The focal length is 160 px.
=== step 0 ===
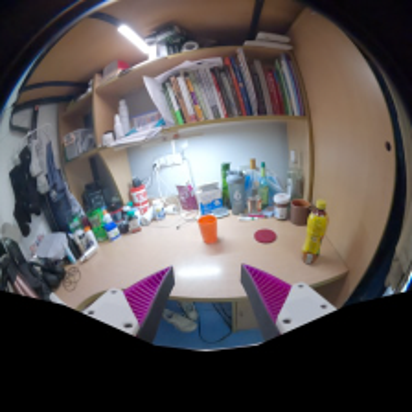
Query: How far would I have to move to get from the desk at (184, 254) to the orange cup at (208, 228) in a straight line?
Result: about 13.4 centimetres
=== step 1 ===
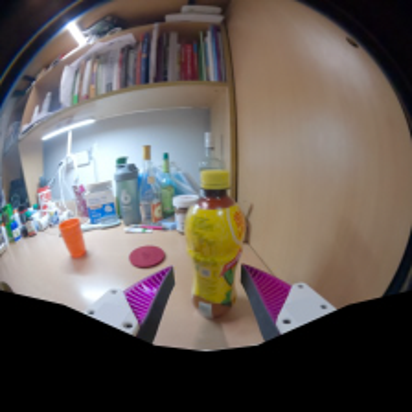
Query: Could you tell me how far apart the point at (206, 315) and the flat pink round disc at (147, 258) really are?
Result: about 21.2 centimetres
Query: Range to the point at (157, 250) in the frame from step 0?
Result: about 62.2 centimetres
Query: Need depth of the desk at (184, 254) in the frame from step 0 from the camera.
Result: about 58.4 centimetres
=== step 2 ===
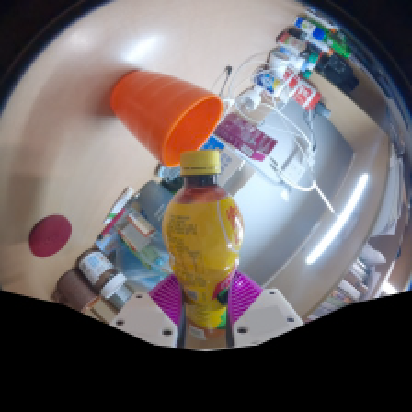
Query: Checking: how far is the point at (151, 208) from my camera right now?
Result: about 33.2 centimetres
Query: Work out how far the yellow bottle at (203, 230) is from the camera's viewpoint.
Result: about 7.9 centimetres
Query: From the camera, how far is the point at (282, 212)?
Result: about 58.3 centimetres
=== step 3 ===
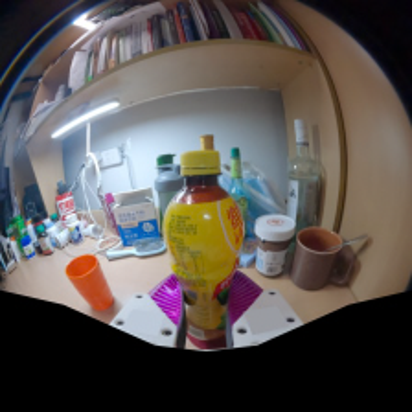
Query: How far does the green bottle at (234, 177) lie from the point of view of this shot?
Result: about 37.4 centimetres
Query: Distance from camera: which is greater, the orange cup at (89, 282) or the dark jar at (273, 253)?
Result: the dark jar
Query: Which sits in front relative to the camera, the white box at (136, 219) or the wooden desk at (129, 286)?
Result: the wooden desk
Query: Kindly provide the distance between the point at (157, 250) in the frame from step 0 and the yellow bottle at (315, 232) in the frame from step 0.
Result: about 57.9 centimetres
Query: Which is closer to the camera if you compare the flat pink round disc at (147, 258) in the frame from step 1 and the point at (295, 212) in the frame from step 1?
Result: the point at (295, 212) in the frame from step 1
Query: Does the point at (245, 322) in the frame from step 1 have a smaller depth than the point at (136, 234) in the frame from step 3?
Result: yep
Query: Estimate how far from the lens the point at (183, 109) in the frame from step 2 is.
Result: about 8.9 centimetres
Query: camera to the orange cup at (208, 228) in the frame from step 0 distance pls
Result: about 59.9 centimetres
